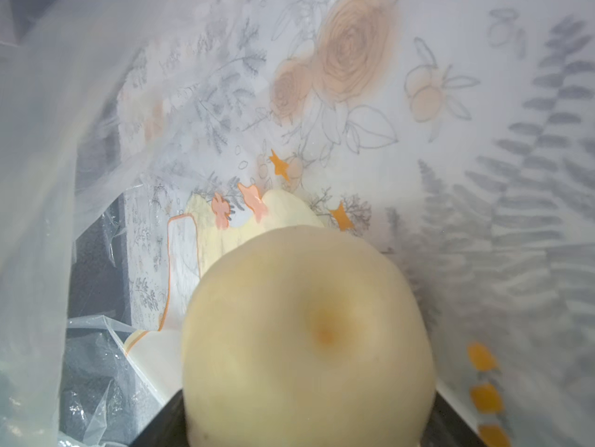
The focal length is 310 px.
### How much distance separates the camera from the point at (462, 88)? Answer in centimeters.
9.4 centimeters

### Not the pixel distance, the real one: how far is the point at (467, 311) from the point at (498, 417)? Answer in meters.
0.029 meters

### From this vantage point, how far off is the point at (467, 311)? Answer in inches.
3.7 inches

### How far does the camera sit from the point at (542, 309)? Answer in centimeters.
8.0 centimeters

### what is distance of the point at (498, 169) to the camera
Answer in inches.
3.4 inches

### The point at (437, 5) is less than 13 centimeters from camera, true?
yes

